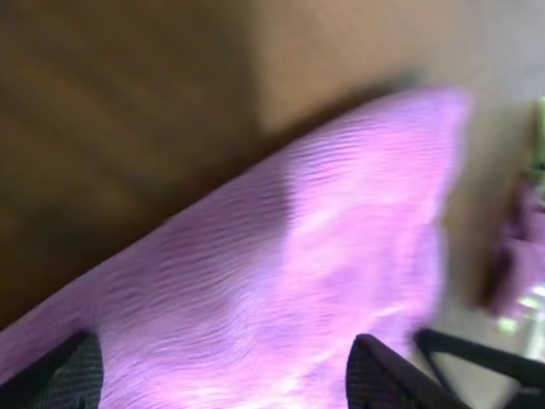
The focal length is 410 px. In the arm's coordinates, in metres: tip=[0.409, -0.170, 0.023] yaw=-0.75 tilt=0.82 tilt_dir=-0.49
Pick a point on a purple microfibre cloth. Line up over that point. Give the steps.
Purple microfibre cloth: at (226, 309)
Going straight down, the gripper lands at: (153, 317)
Gap right in the picture ≈ 0.025 m
Gap up in the picture ≈ -0.007 m
Picture right, in the arm's axes = (cos(yaw), sin(yaw)) = (cos(-0.75), sin(-0.75)) = (0.732, -0.682)
Picture up, in the arm's axes = (-sin(yaw), cos(yaw)) = (0.682, 0.732)
Move = gap right × picture right + gap up × picture up = 0.025 × (0.732, -0.682) + (-0.007) × (0.682, 0.732) = (0.014, -0.022) m
New position = tip + move = (0.409, -0.170) + (0.014, -0.022) = (0.423, -0.192) m
Length of the move = √(0.014² + (-0.022)²) = 0.026 m
Lined up before moving (within 0.02 m)? 0.026 ≥ 0.02, so no
